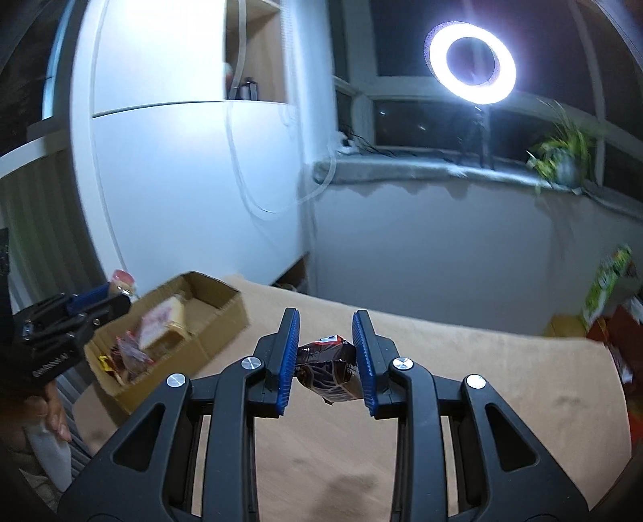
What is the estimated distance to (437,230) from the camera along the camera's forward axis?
0.68 metres

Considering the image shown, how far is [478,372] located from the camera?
0.26m

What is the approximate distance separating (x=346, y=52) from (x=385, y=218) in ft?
3.53

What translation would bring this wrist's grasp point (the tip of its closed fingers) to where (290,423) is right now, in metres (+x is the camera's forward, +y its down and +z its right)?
(0.103, 0.149, -0.036)

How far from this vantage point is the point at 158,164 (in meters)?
0.37

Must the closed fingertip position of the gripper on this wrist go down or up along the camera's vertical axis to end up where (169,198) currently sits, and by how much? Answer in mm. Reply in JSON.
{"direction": "up", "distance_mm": 150}

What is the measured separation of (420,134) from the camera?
3.727ft

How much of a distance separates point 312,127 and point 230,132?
39.1 centimetres

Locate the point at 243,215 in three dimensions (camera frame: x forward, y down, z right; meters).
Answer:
(0.609, -0.109, -0.199)

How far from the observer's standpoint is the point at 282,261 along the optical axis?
80.8 centimetres

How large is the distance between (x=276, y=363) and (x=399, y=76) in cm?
141.2

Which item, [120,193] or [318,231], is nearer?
[120,193]

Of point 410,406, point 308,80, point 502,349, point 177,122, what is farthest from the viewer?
point 308,80

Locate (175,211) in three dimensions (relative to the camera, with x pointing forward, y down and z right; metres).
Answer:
(0.426, -0.091, -0.286)

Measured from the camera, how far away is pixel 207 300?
43.6 cm

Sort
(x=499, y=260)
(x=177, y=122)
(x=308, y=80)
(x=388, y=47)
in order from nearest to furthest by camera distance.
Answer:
1. (x=177, y=122)
2. (x=499, y=260)
3. (x=308, y=80)
4. (x=388, y=47)

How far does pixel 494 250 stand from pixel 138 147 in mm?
900

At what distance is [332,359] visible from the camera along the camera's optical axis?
102 mm

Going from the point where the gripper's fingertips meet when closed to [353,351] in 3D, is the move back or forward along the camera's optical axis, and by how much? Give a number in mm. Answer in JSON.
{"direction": "back", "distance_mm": 24}

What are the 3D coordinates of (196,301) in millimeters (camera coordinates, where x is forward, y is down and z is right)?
(445, 86, -246)

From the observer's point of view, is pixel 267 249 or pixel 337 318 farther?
pixel 267 249

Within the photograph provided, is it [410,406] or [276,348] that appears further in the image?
[276,348]

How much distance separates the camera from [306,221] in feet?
2.92

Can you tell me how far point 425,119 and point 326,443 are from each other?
137.9 centimetres

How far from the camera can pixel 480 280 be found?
669mm

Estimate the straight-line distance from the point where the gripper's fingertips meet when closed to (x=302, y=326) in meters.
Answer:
0.26

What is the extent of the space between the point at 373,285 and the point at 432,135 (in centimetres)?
87.8
